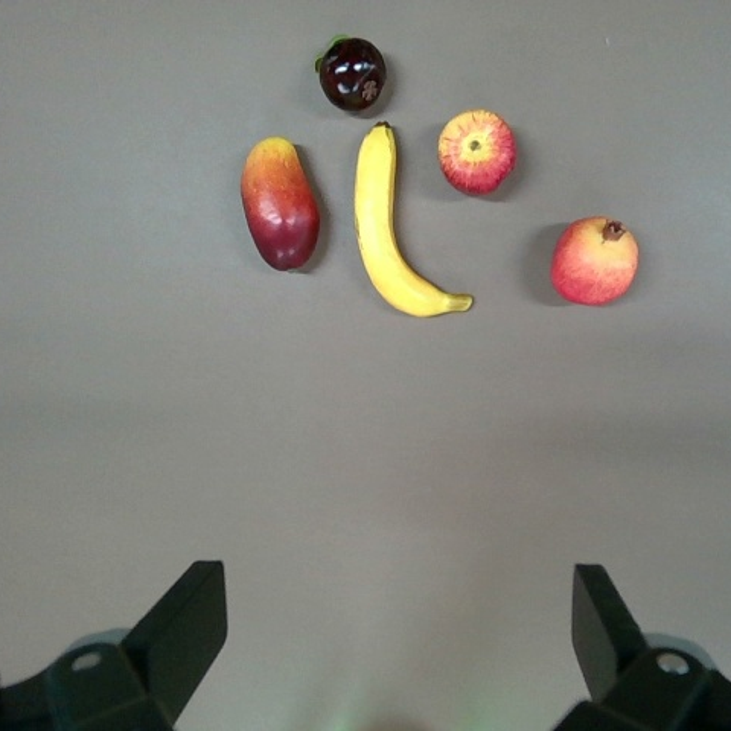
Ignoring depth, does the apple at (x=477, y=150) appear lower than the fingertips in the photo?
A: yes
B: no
B
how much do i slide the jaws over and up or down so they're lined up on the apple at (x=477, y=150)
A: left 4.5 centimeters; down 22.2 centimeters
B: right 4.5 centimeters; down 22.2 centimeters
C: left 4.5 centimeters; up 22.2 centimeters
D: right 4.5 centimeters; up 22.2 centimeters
D
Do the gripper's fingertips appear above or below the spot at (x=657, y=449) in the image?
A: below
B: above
A
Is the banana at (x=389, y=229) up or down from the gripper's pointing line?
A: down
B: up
B
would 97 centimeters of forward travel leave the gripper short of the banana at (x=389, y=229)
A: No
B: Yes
A
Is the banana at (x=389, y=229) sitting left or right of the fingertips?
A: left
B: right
A
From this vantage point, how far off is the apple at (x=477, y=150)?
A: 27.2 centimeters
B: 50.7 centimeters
B
